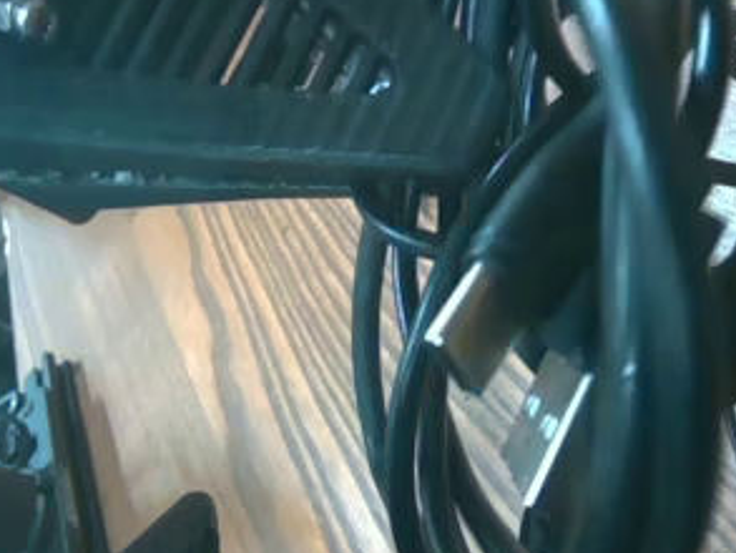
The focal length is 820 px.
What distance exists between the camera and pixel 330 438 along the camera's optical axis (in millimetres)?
333

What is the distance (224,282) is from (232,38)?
0.353 metres

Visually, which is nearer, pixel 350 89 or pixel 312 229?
pixel 350 89

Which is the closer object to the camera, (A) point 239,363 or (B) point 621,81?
(B) point 621,81

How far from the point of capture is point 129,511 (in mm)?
413

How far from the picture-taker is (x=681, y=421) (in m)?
0.074

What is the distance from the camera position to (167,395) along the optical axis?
1.441 feet

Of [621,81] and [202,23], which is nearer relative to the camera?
[621,81]

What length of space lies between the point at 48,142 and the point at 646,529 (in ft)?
0.273

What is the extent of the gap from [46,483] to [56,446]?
0.027m

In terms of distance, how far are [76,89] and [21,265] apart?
67.6 cm

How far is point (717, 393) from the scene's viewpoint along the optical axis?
74 mm

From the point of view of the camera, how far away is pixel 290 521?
32.7 centimetres

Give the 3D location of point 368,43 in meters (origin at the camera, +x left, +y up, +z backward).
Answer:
(0.000, 0.031, -0.106)

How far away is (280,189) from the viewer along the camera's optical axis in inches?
4.69

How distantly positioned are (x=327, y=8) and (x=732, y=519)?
173 millimetres

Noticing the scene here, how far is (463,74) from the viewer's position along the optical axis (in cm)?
10.7

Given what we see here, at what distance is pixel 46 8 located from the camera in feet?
0.327

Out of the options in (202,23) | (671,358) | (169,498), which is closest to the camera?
(671,358)

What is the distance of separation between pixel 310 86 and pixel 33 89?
34mm

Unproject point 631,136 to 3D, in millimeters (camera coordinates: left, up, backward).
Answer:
(-25, 13, -75)

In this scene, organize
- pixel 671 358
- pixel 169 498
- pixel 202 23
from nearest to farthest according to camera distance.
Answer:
pixel 671 358, pixel 202 23, pixel 169 498

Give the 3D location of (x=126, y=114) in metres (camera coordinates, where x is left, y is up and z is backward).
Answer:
(0.031, 0.021, -0.103)
